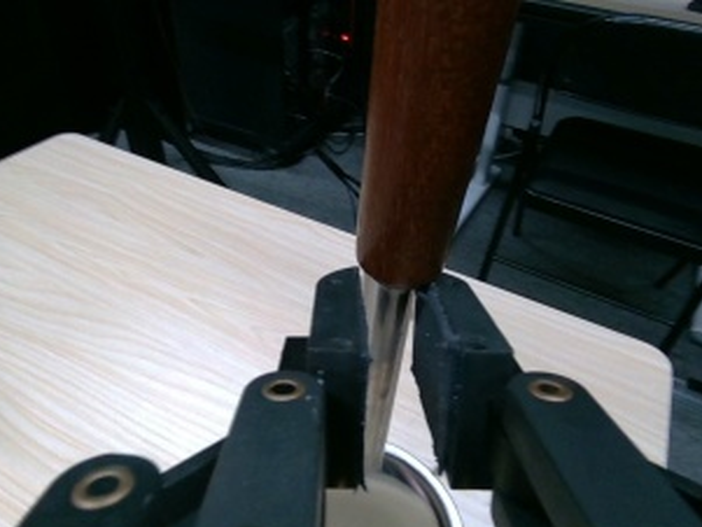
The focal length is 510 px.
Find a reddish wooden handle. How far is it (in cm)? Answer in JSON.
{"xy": [441, 38], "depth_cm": 6.5}
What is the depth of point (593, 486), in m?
0.054
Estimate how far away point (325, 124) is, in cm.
186.1
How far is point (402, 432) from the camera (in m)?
0.391
